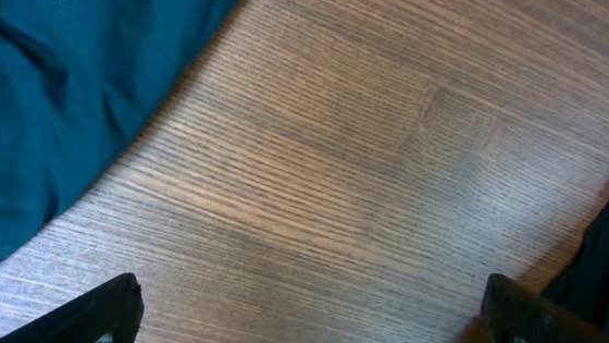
Operator: How far must the fingertips go to be at the navy cloth @ (86,36), in cm? Roughly is fine. Just the number.
Robot: 12
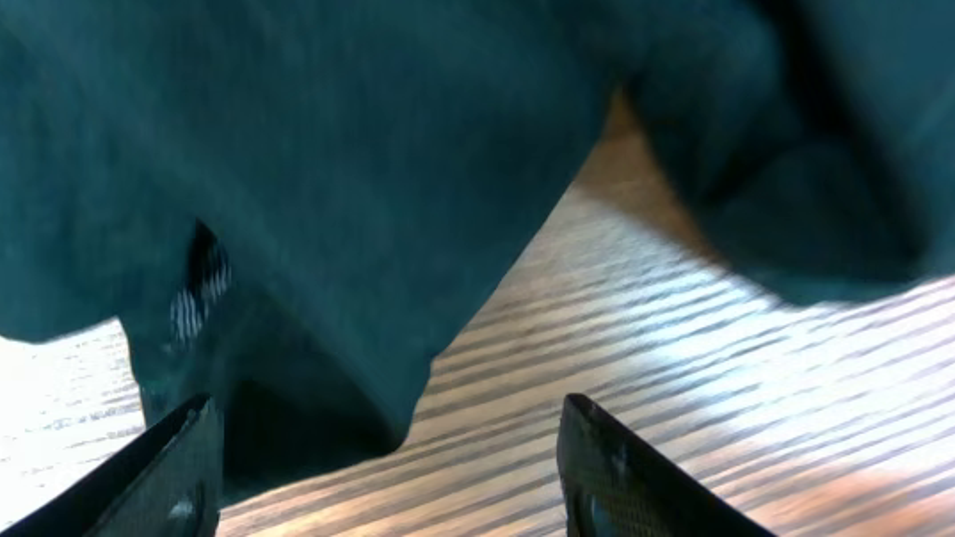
Operator: How far must the fingertips go to be at the dark cloth @ (306,75), in cm? Roughly is fine. Just the number.
Robot: 9
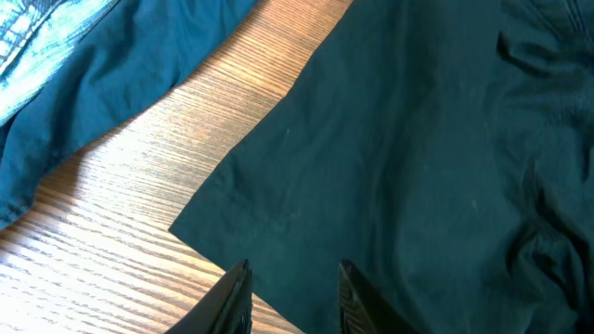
Operator: How far must the fingertips go to be at the dark cloth @ (145,47), in cm? Roughly is fine. Just the number.
Robot: 19
